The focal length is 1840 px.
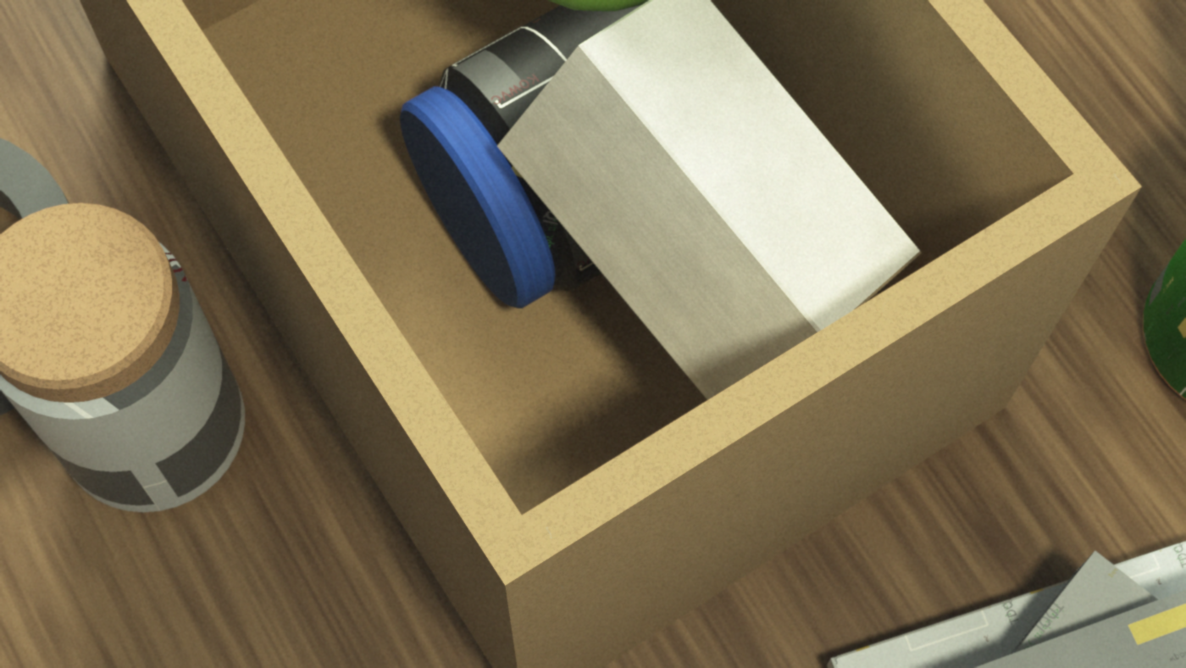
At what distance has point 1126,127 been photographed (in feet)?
2.262

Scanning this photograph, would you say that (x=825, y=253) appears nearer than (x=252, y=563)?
Yes

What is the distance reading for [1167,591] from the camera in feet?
1.969

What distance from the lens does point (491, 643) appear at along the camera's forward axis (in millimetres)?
565

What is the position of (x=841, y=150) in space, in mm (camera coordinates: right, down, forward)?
(84, -62, 620)

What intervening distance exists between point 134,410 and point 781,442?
0.636 ft

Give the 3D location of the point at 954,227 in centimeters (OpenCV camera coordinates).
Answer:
(11.3, -3.3, 57.4)

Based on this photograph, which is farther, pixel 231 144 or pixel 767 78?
pixel 767 78

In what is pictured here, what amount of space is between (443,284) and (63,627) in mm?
176

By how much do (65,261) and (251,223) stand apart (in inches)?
2.19

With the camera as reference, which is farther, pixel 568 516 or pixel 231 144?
pixel 231 144

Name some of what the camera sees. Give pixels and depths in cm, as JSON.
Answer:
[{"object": "jar", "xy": [114, 359], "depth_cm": 52.4}]

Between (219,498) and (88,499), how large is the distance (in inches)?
1.77

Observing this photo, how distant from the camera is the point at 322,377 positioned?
23.56 inches

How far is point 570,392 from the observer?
64.4cm

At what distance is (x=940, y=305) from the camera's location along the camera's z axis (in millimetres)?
476

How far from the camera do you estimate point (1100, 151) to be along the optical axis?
1.618ft

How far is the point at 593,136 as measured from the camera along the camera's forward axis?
53.1 cm
